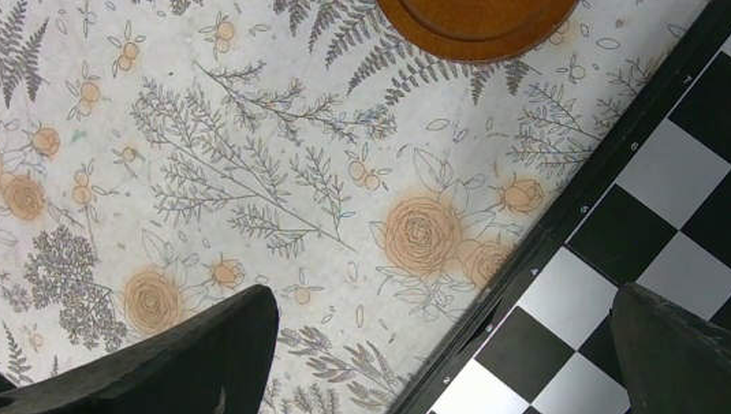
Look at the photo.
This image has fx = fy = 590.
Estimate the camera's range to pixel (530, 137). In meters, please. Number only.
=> 0.284
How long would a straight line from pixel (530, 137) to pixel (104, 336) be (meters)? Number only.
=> 0.284
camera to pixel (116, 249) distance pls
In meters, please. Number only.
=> 0.374
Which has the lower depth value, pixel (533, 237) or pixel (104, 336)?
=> pixel (533, 237)
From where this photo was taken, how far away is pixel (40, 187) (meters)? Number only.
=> 0.388
